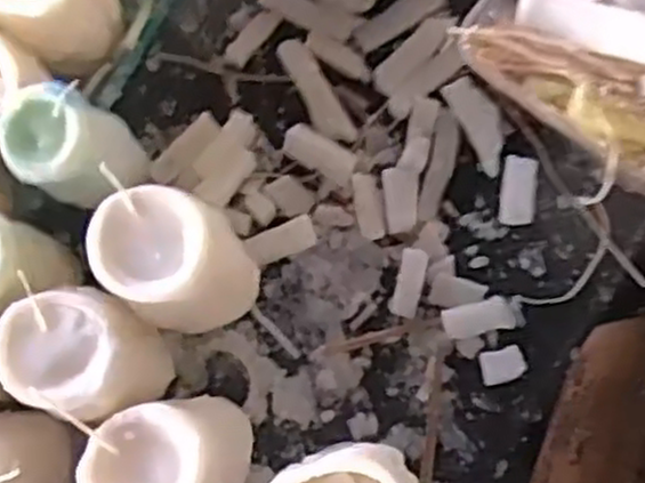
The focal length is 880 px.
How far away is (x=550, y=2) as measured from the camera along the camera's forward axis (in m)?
0.484

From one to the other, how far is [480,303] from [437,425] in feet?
0.254

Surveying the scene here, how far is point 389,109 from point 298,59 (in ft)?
0.212

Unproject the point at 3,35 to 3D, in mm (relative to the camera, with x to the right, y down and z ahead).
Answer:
(-180, -116, 508)

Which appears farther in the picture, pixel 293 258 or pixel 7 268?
pixel 293 258

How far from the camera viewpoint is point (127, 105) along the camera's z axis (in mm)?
569

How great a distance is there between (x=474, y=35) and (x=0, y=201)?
0.938 ft

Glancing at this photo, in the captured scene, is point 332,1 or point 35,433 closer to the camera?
point 35,433

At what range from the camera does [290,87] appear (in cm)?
56.7

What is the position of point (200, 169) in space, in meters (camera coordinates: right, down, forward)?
(-0.074, -0.043, 0.540)

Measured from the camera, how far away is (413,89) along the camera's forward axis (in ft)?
1.787

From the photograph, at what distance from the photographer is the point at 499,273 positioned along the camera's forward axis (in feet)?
1.758

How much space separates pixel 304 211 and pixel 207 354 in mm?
107

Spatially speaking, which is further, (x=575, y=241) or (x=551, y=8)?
(x=575, y=241)

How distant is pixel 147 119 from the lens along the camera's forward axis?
576 mm

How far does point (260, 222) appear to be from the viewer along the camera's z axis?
0.548m

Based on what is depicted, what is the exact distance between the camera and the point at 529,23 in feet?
1.613

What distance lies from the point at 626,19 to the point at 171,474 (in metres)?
0.334

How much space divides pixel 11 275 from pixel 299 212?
174mm

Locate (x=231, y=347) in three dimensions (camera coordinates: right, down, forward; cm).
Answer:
(-5.6, 6.5, 54.1)

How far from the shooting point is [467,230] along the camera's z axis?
542mm
